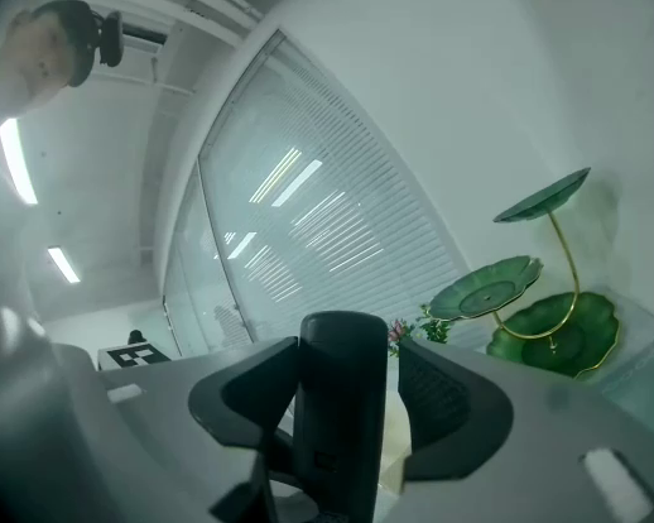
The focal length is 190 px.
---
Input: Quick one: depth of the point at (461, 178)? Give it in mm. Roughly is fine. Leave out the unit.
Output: 341
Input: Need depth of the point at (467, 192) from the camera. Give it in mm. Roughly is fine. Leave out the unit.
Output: 339
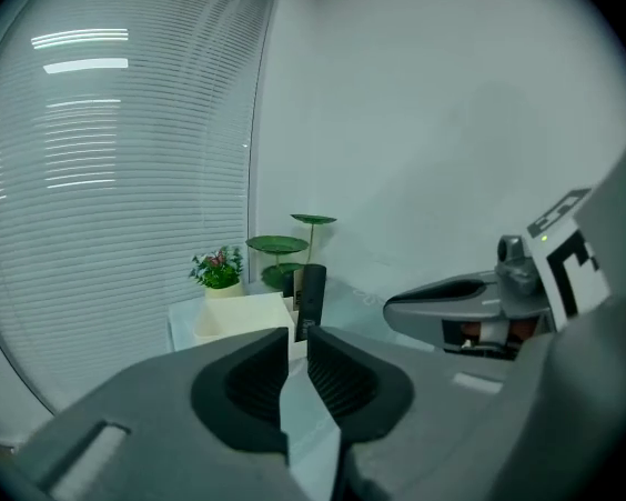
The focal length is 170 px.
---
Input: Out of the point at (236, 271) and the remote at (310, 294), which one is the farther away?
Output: point at (236, 271)
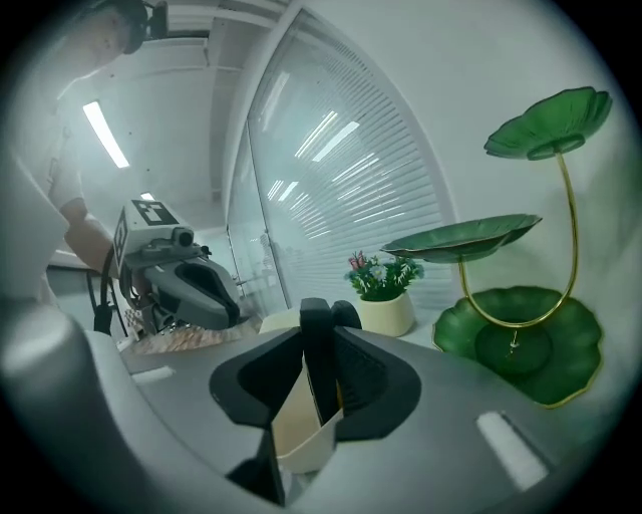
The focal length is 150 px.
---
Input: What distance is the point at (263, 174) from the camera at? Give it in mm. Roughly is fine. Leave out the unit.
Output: 996
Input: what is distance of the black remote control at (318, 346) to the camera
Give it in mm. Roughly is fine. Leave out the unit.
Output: 99
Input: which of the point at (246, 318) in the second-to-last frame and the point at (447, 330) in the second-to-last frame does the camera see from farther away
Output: point at (246, 318) in the second-to-last frame
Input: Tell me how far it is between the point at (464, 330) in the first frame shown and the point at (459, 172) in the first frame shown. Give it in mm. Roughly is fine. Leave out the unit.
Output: 387
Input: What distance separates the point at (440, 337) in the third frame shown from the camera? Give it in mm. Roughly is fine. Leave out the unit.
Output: 166
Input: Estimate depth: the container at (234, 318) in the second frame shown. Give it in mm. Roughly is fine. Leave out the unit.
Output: 357
